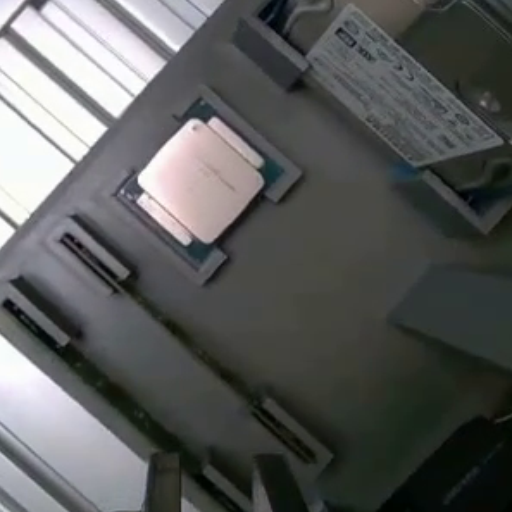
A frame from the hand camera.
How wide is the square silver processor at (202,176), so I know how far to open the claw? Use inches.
1.9 inches
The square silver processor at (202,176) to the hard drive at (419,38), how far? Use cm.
11.5 centimetres
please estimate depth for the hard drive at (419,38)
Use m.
0.185 metres
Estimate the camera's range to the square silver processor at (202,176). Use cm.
28.1 centimetres
